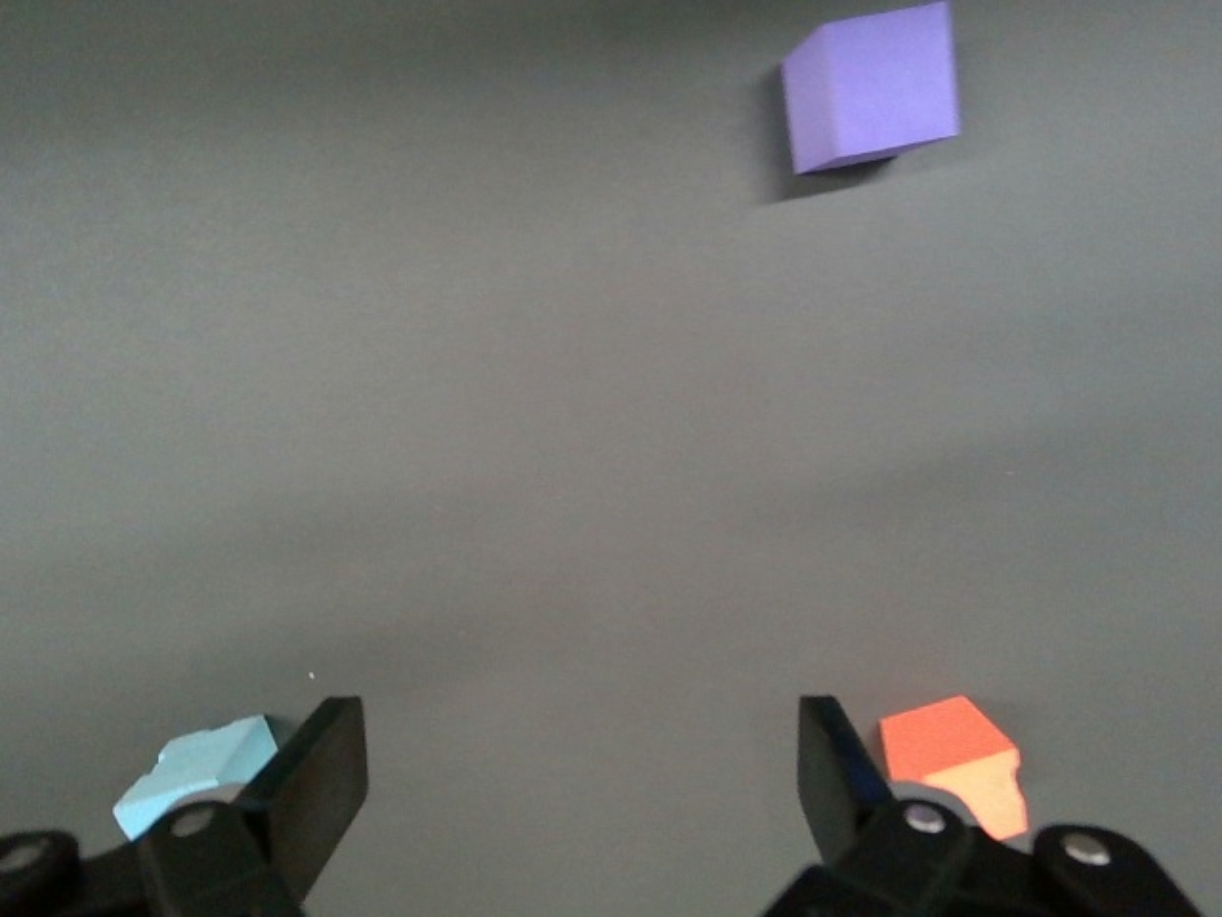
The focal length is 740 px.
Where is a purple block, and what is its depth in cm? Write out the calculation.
Pixel: (869, 86)
Edges: (786, 104), (954, 71)
Size in the image = sqrt((954 - 786)**2 + (104 - 71)**2) = 171 px
Actual size ~ 8.2 cm
Distance = focal length * actual size / size in the image = 740 * 8.2 / 171 = 35.5 cm
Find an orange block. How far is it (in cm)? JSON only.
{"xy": [949, 751], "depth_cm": 46.1}
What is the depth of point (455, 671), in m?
0.463
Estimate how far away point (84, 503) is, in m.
0.416
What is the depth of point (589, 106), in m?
0.393
